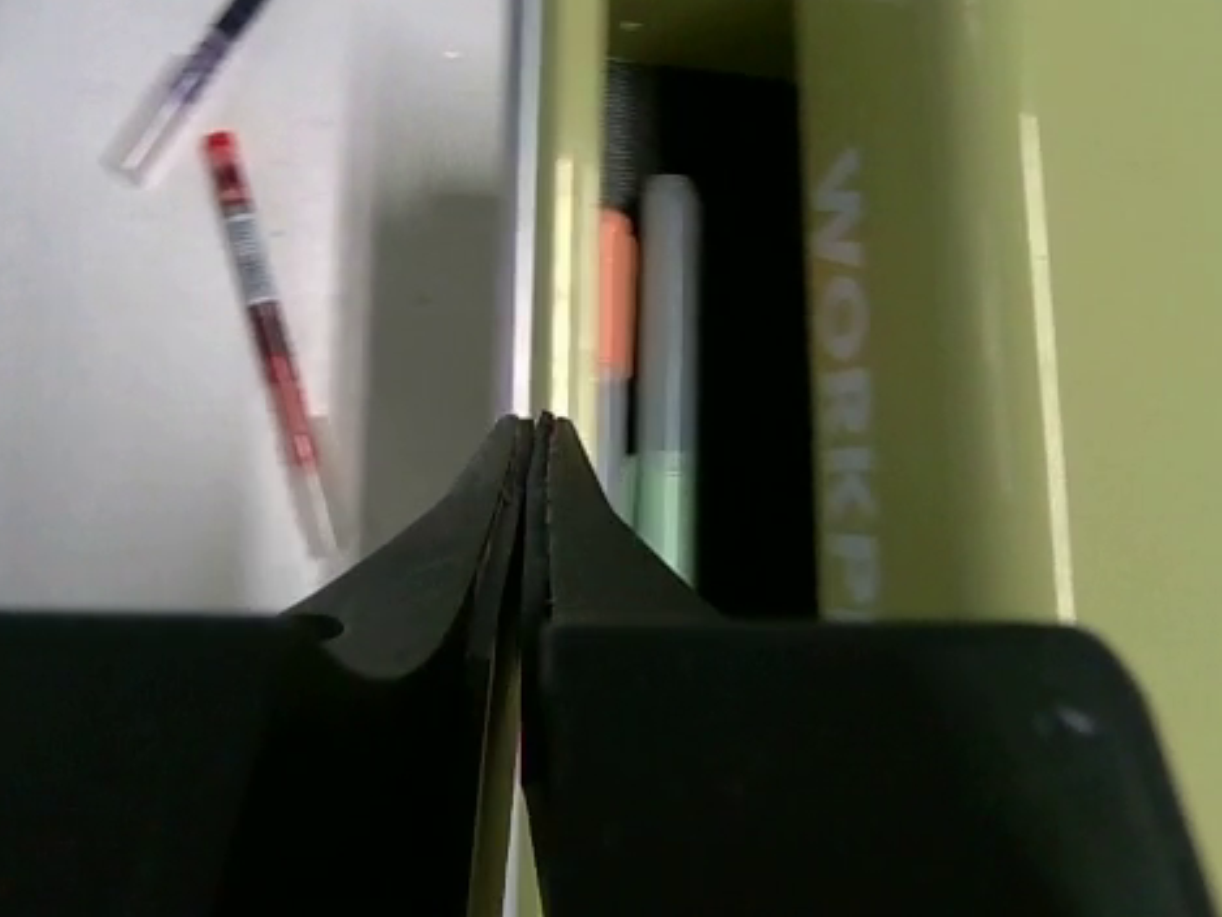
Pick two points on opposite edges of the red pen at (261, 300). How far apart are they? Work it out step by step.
Physical span ~ 14.0 cm
Opposite edges: (216, 131), (327, 547)
Span in the image = sqrt((327 - 216)**2 + (547 - 131)**2) = 431 px
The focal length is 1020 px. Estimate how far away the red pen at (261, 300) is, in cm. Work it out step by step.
Depth = focal length * physical span / span in the image = 1020 * 14.0 / 431 = 33.1 cm
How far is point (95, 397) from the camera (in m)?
0.32
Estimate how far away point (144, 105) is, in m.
0.33
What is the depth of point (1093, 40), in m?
0.19
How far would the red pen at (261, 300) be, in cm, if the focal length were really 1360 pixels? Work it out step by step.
Depth = focal length * physical span / span in the image = 1360 * 14.0 / 431 = 44.2 cm
